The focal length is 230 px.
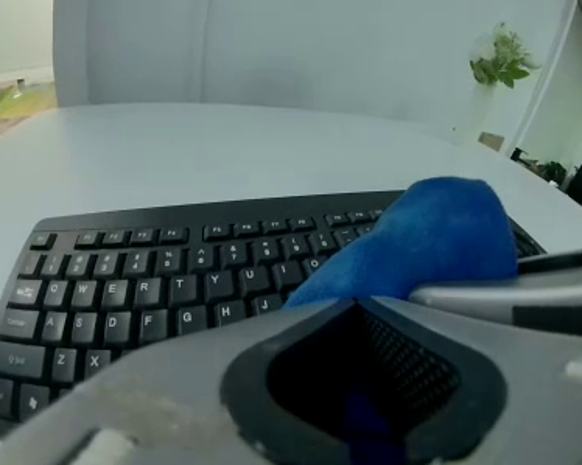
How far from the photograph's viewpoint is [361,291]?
0.11 m

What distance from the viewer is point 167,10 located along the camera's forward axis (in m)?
0.37

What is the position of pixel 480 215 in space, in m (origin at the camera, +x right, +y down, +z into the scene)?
(0.094, -0.004, 0.095)

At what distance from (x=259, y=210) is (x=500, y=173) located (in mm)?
523

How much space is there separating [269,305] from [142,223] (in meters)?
0.10

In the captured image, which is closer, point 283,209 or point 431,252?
point 431,252

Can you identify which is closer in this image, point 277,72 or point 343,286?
point 343,286

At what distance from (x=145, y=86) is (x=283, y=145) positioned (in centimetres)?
43.7

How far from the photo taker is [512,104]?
848 millimetres

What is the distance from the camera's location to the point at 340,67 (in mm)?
550

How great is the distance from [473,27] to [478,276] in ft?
3.46

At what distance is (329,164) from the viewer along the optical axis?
0.30 meters

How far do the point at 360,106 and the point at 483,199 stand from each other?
68.9 centimetres

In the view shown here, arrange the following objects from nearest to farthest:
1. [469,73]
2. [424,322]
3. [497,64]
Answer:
[424,322], [497,64], [469,73]

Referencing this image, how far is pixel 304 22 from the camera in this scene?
1.467 feet

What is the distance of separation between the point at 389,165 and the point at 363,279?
10.53 inches

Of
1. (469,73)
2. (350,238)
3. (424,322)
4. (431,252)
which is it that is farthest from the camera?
(469,73)

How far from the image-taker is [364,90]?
61.6cm

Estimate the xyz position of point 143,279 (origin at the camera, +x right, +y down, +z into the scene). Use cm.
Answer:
(-7.9, 2.7, 12.6)

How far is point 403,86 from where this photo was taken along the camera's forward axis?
0.63m

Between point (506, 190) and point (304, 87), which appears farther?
point (304, 87)

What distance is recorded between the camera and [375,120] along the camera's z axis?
509 mm

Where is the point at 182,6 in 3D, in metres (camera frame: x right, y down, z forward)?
(-0.278, -0.471, 0.372)
